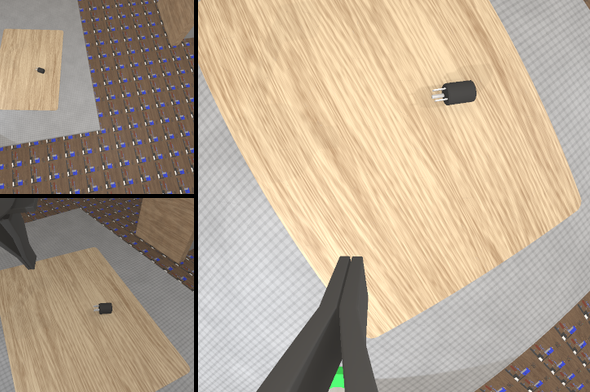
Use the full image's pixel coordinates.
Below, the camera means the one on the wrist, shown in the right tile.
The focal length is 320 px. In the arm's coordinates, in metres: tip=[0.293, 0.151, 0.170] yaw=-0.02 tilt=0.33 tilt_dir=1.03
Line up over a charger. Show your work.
Charger: pixel (457, 92)
Where the gripper would land: (358, 190)
Gap right in the picture ≈ 0.115 m
Gap up in the picture ≈ 0.114 m
Picture right, in the arm's axes = (cos(yaw), sin(yaw)) = (cos(-0.02), sin(-0.02)) = (1.000, -0.020)
Picture up, in the arm's axes = (-sin(yaw), cos(yaw)) = (0.020, 1.000)
Move = gap right × picture right + gap up × picture up = 0.115 × (1.000, -0.020) + 0.114 × (0.020, 1.000) = (0.117, 0.112) m
Target = tip + move = (0.293, 0.151) + (0.117, 0.112) = (0.410, 0.263) m
Distance to move = √(0.117² + 0.112²) = 0.162 m
Lined up to begin with (within 0.02 m)? 0.162 ≥ 0.02, so no
